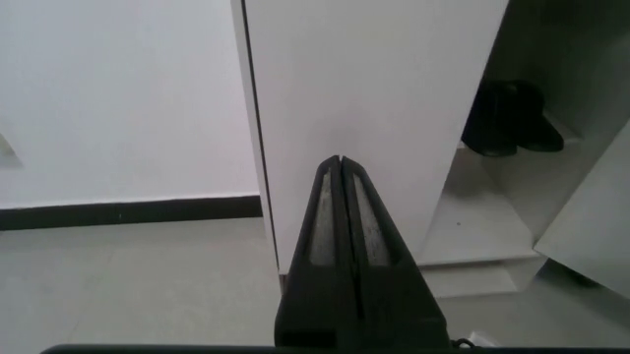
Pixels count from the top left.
What distance is point 402,224 from the camera at, in centimetres?
=> 48.3 centimeters
What's the distance to the grey floor at pixel 128,285 from the camera position, in centimetres?
=> 68.8 centimeters
Could you check which is nearer to the camera, point 244,281 or point 328,94?
=> Point 328,94
